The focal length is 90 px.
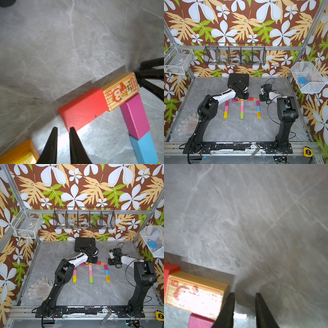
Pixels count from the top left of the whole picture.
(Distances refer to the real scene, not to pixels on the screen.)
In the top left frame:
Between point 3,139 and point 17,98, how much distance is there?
0.044 meters

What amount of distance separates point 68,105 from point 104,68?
77 mm

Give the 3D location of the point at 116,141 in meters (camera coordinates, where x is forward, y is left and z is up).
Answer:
(0.160, -0.052, -0.087)

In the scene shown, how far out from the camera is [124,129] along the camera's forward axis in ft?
0.549

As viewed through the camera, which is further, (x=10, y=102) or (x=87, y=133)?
(x=87, y=133)

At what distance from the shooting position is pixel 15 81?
0.295 ft

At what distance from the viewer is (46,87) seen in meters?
0.107

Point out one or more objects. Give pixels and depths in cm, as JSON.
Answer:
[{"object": "red block", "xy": [83, 109], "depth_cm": 11.5}, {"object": "blue block", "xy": [143, 147], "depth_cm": 16.6}, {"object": "orange block", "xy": [18, 153], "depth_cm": 8.2}, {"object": "magenta block", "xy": [135, 115], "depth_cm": 15.5}]

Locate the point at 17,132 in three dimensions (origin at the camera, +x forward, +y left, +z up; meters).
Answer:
(0.091, 0.073, -0.054)

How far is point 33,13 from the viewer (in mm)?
98

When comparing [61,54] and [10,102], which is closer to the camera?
[10,102]

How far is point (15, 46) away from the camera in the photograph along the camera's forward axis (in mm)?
89

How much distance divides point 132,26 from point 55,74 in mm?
150

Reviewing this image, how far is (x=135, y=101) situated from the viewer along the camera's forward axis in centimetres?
15.5

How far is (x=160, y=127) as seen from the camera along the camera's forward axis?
210 millimetres

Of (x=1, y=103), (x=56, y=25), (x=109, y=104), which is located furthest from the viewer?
(x=109, y=104)

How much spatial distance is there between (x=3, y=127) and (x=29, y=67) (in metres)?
0.068

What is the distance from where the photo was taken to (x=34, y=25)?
0.099 meters
